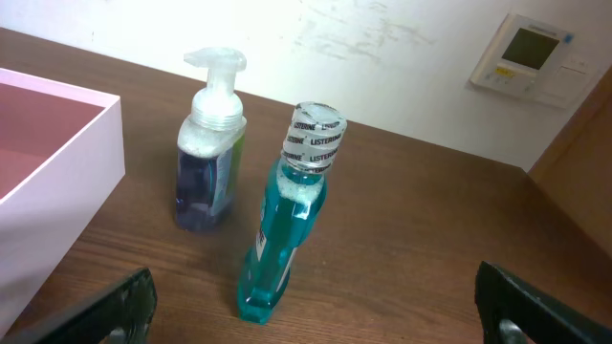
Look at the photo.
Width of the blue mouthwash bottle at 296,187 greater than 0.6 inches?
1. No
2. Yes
2
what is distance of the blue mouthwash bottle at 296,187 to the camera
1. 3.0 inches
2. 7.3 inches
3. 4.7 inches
2
